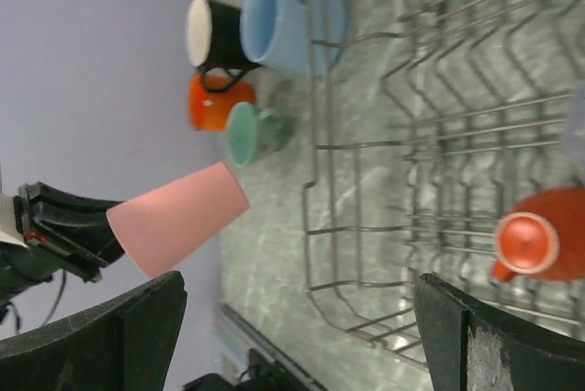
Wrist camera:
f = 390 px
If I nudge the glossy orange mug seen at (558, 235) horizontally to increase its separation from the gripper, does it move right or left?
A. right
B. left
A.

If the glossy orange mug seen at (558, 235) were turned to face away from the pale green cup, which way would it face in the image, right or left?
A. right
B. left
A.

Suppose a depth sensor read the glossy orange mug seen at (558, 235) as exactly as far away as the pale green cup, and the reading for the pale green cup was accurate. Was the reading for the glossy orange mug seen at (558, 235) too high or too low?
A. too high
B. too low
A.

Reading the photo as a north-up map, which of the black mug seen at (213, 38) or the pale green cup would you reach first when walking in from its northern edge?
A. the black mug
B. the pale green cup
A.

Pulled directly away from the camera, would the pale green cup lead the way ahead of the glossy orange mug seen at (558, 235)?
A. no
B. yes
B.

